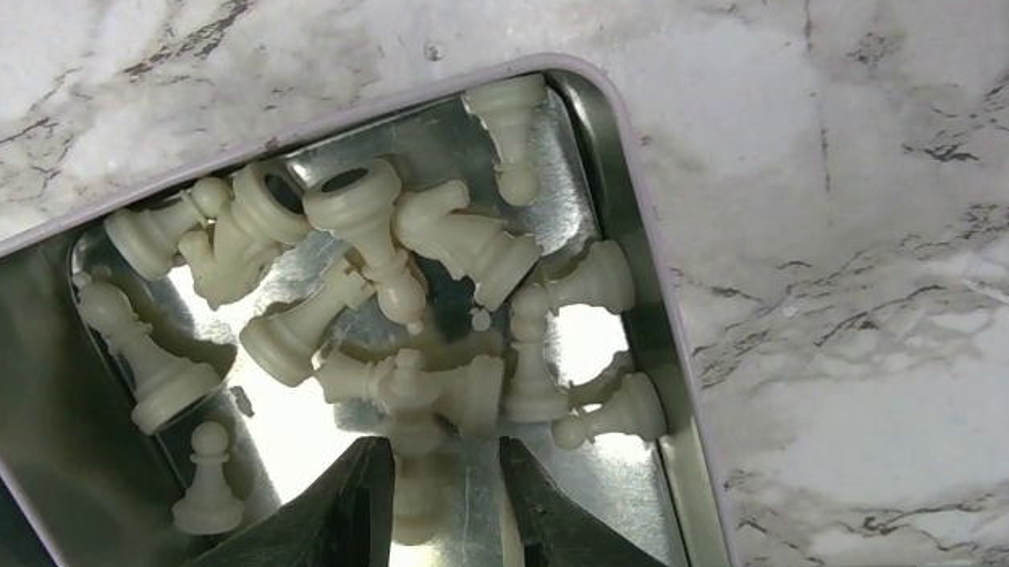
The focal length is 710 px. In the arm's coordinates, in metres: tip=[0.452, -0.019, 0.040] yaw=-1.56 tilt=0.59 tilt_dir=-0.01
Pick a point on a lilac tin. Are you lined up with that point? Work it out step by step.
Lilac tin: at (636, 214)
Spot straight below the gripper: (443, 445)
Gap right in the image ≈ 0.039 m
Gap up in the image ≈ 0.050 m
Image right, in the arm's axes = (cos(yaw), sin(yaw)) = (cos(-1.56), sin(-1.56)) = (0.011, -1.000)
Image up, in the arm's axes = (-sin(yaw), cos(yaw)) = (1.000, 0.011)
Move = gap right × image right + gap up × image up = 0.039 × (0.011, -1.000) + 0.050 × (1.000, 0.011) = (0.050, -0.038) m
Target = tip + move = (0.452, -0.019) + (0.050, -0.038) = (0.502, -0.057) m
Length of the move = √(0.050² + (-0.038)²) = 0.063 m
Lined up (within 0.02 m)? 0.063 ≥ 0.02, so no
